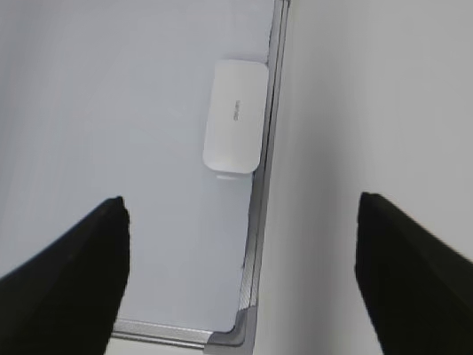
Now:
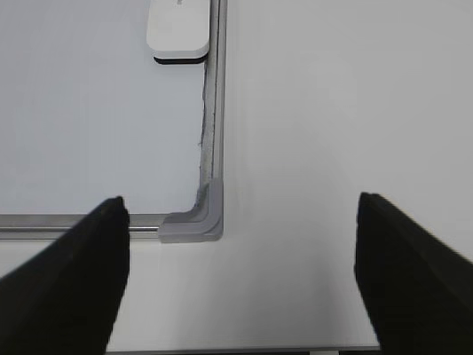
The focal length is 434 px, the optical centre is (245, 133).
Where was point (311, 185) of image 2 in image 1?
[329, 317]
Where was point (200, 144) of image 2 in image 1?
[242, 267]
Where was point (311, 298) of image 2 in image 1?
out of view
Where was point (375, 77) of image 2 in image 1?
[404, 209]
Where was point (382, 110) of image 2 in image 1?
hidden
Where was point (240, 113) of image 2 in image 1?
[279, 232]
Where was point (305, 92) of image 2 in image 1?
[338, 217]
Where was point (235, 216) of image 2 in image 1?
[264, 336]
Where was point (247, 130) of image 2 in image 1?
[282, 252]
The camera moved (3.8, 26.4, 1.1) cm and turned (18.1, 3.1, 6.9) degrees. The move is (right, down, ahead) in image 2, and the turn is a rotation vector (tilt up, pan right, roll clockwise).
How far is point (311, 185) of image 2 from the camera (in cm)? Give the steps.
Match in image 1: (329, 317)
Lens distortion: small
With the camera's turn undone = (329, 317) rotated by (-18.1, -3.1, -6.9) degrees = (355, 493)
Parallax in y = 493 - 185 = 308 px
Pixels from centre = 493 - 133 = 360 px
Depth = (focal length × move down - pixels from centre × move ahead) / parallax = (434 × 26.4 - 360 × 1.1) / 308 = (11457.6 - 396) / 308 = 11061.6 / 308 = 35.9 cm
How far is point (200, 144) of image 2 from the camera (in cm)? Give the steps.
Match in image 1: (242, 267)
Lens distortion: small
With the camera's turn undone = (242, 267) rotated by (-18.1, -3.1, -6.9) degrees = (244, 440)
Parallax in y = 440 - 144 = 296 px
Pixels from centre = 440 - 133 = 307 px
Depth = (focal length × move down - pixels from centre × move ahead) / parallax = (434 × 26.4 - 307 × 1.1) / 296 = (11457.6 - 337.7) / 296 = 11119.9 / 296 = 37.6 cm
